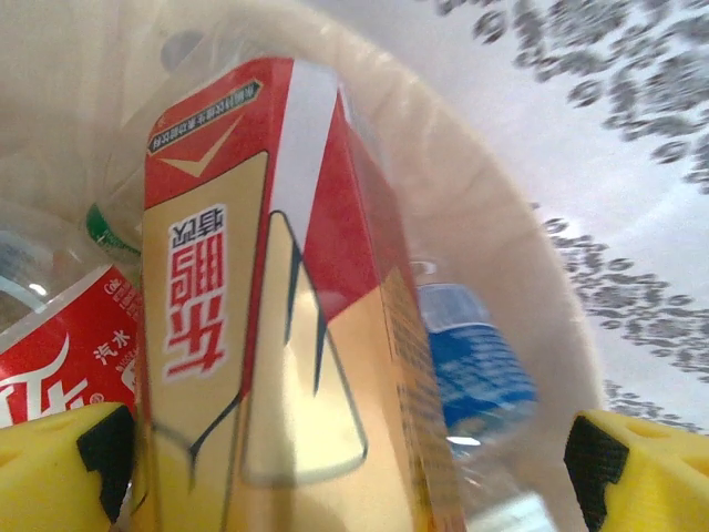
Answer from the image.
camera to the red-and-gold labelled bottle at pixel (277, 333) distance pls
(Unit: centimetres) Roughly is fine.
8 centimetres.
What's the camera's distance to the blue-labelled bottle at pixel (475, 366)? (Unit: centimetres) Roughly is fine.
12 centimetres from the camera.
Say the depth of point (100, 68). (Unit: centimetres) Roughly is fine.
17 centimetres or so.
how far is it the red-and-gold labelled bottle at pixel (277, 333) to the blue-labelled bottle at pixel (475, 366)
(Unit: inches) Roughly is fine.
Roughly 3 inches in a straight line.
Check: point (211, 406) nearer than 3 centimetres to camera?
Nope.
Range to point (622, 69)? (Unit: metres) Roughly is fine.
Around 0.20 metres.
